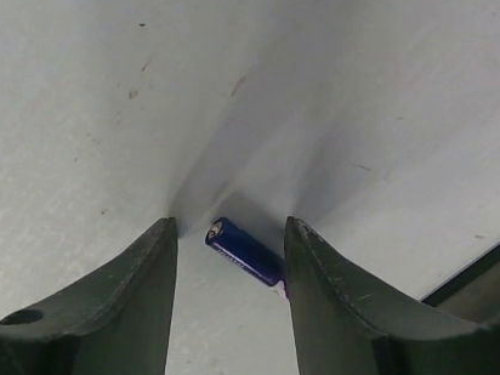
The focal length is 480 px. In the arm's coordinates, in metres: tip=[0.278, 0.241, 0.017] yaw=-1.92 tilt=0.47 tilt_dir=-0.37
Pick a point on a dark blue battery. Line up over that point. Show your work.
Dark blue battery: pixel (229, 240)
Where the gripper would land: (229, 223)
Error right in the picture: about 0.000 m
Error up in the picture: about -0.005 m
Picture right, in the arm's axes = (cos(yaw), sin(yaw)) = (cos(-1.92), sin(-1.92)) = (-0.342, -0.940)
Picture up, in the arm's axes = (-sin(yaw), cos(yaw)) = (0.940, -0.342)
Move = error right * picture right + error up * picture up = 0.000 * (-0.342, -0.940) + (-0.005) * (0.940, -0.342) = (-0.005, 0.002) m
New position = tip + move = (0.278, 0.241) + (-0.005, 0.002) = (0.273, 0.243) m
Distance to move = sqrt((-0.005)^2 + 0.002^2) = 0.005 m
Lined up to begin with (within 0.02 m)? 0.005 < 0.02, so yes
